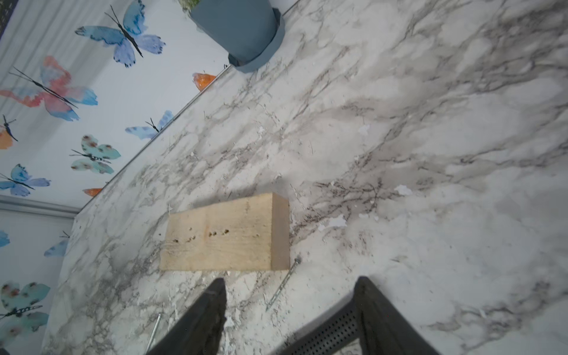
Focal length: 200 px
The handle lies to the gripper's right.
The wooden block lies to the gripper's left.
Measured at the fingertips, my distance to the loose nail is 15 centimeters.
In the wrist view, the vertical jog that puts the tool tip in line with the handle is 11 centimeters down.
